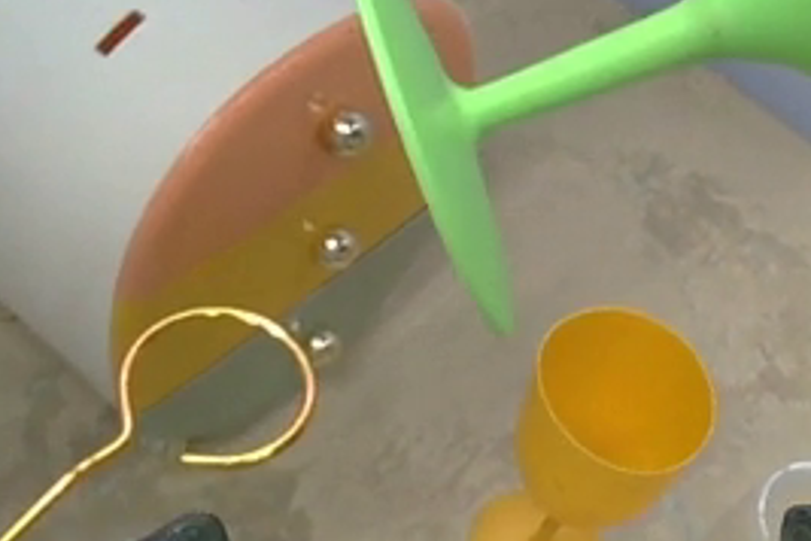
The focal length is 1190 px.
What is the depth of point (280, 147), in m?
0.480
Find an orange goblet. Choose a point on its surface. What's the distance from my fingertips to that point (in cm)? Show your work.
Where the fingertips would meet: pixel (499, 534), depth: about 14.8 cm
Orange goblet: pixel (621, 408), depth: about 57.7 cm
Ahead = object depth - fingertip depth = 57.7 - 14.8 = 42.9 cm
Right of the fingertips: about 3.6 cm
Down from the fingertips: about 1.1 cm
Total distance = sqrt(ahead^2 + right^2 + down^2) = sqrt(42.9^2 + 3.6^2 + 1.1^2) = 43.1 cm
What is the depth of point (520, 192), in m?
0.799
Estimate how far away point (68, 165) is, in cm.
45.6
